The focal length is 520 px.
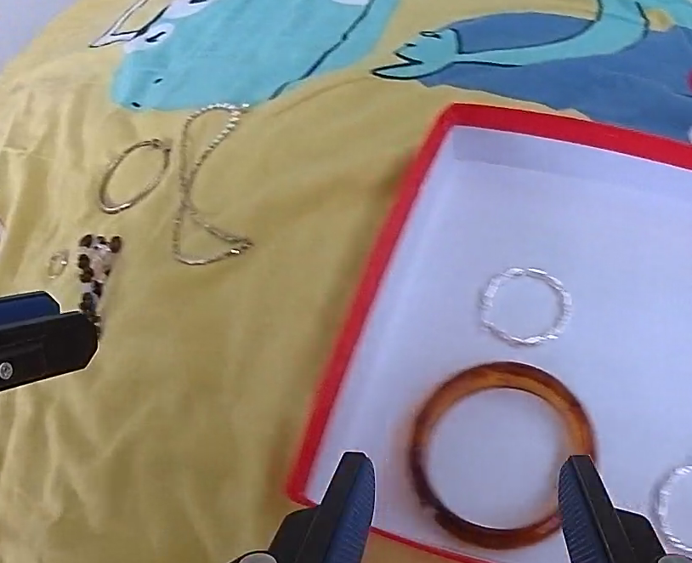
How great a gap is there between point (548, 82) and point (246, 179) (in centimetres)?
20.5

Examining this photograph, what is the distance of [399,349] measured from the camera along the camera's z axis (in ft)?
0.772

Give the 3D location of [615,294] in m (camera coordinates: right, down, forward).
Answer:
(0.123, 0.005, 0.219)

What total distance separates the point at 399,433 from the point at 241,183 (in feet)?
0.652

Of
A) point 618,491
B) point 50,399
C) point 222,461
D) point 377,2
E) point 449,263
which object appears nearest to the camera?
point 618,491

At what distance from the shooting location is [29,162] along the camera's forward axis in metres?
0.460

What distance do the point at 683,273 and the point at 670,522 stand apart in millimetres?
121

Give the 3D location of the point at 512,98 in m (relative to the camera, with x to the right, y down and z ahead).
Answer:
(0.101, -0.119, 0.310)

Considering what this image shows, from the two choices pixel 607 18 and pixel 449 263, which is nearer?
pixel 449 263

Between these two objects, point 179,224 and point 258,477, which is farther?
point 179,224

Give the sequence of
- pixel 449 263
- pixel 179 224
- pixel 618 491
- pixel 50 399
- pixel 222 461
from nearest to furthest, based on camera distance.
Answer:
pixel 618 491 < pixel 222 461 < pixel 449 263 < pixel 50 399 < pixel 179 224

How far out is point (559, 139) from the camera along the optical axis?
0.799 feet

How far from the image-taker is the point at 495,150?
0.881 feet

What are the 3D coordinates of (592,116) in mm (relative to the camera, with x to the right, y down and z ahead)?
(143, -104, 281)

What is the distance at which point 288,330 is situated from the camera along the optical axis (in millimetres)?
260

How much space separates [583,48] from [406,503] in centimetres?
32.7

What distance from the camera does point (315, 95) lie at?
36.3cm

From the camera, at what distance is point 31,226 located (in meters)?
0.401

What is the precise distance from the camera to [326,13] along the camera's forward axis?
1.499 ft

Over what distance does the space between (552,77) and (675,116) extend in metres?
0.086

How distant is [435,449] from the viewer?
0.205 m

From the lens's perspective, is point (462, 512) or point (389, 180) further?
point (389, 180)

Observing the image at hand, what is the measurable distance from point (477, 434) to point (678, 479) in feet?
0.285
